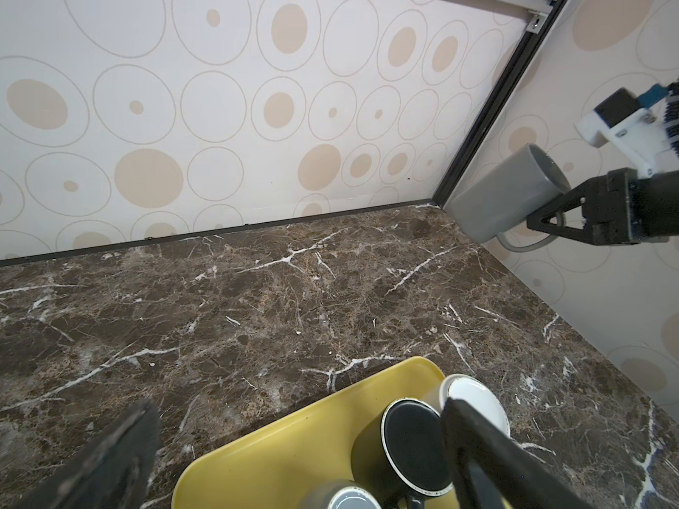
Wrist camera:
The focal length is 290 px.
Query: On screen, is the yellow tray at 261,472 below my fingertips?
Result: yes
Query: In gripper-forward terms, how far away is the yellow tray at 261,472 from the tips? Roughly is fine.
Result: 0.12 m
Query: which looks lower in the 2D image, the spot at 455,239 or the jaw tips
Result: the jaw tips
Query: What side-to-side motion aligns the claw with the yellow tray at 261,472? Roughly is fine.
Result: 0.04 m left
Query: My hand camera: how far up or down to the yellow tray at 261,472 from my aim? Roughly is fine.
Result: 0.26 m down
